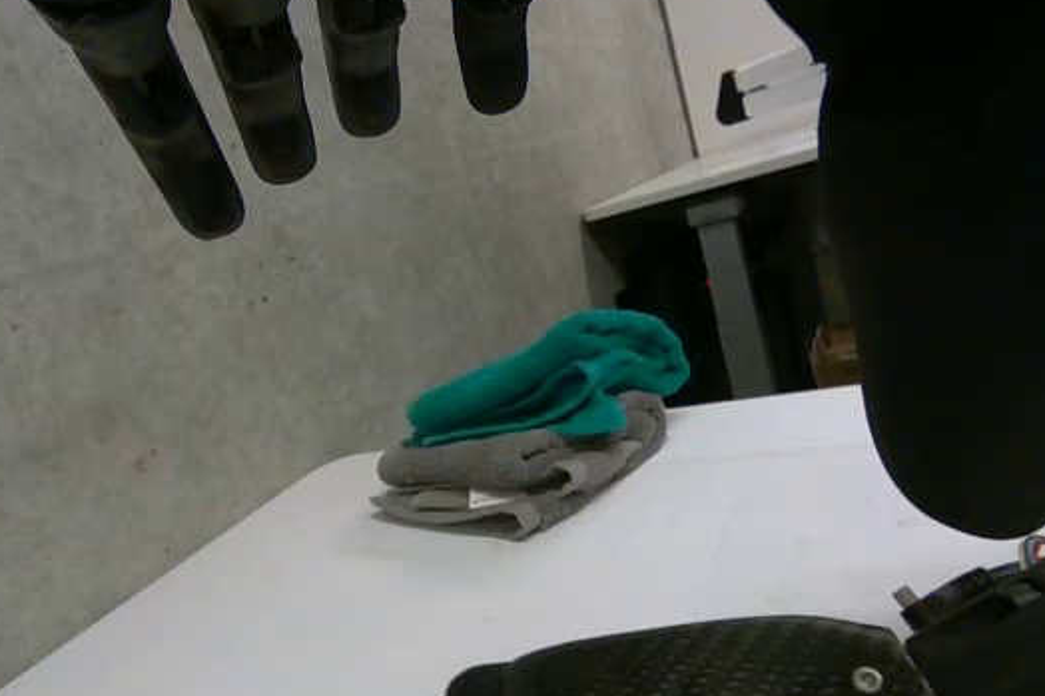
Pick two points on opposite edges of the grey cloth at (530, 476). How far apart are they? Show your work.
Real size ≈ 24.2 cm
Edge pixels: (385, 512), (660, 445)
Size in the image = √((660 - 385)² + (512 - 445)²) = 283 px
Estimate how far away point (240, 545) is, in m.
0.766
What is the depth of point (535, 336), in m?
1.499
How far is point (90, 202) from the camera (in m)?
0.741
